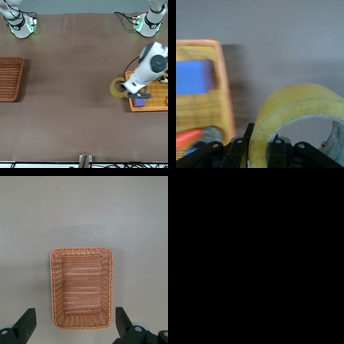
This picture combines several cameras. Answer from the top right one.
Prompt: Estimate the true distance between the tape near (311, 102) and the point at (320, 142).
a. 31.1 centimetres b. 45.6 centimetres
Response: a.

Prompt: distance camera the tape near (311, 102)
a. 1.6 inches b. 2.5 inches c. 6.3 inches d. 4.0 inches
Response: d.

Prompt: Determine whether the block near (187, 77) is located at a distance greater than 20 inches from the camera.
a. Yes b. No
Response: b.

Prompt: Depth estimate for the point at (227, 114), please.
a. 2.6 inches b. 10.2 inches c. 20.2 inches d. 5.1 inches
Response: b.

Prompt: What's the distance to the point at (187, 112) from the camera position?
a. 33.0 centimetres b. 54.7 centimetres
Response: a.

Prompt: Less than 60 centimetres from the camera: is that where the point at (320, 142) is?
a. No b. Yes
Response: b.

